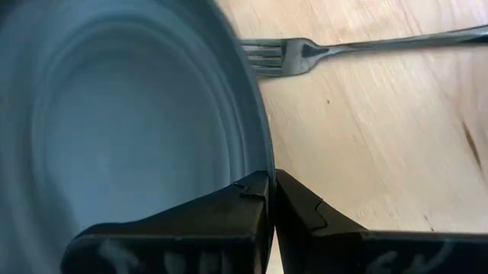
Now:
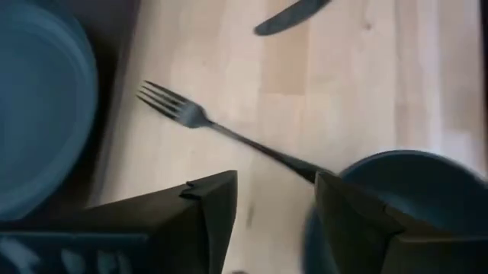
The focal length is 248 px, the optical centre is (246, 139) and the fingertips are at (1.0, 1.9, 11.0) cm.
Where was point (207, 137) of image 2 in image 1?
[331, 72]
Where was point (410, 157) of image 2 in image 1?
out of view
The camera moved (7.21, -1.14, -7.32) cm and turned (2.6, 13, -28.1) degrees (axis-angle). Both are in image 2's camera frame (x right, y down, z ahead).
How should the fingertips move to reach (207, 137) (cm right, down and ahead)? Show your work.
Same point in image 1: (331, 72)
Lens distortion: small
With the camera's turn undone = (331, 72) rotated by (-2.6, -13, 28.1) degrees = (290, 119)
Shift in x = 290 - 207 = 83 px
Pixels from centre = 290 - 246 = 44 px
Depth = (focal length · move right - pixels from centre · move ahead) / shift = (248 · 7.21 - 44 · (-7.32)) / 83 = (1788.08 - (-322.08)) / 83 = 2110.16 / 83 = 25.4 cm
Right of the camera = (x - centre x) · depth / focal length = (207 - 246) · 25.4 / 248 = -4.0 cm
Down from the camera = (y - centre y) · depth / focal length = (137 - 139) · 25.4 / 248 = -0.2 cm
From the fingertips = (right, down, depth) - fingertips = (-4.0, -0.2, 25.4) - (1.0, 1.9, 11.0) = (-5.0, -2.1, 14.4) cm
Between the fingers? no
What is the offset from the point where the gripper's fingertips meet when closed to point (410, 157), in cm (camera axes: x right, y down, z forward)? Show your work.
Same point in image 1: out of view, so can't triangulate
Depth ≈ 18.0 cm
Right of the camera ≈ 12.1 cm
Down from the camera ≈ 1.4 cm
From the fingertips = (right, down, depth) - fingertips = (12.1, 1.4, 18.0) - (1.0, 1.9, 11.0) = (11.1, -0.5, 7.0) cm
Between the fingers? no
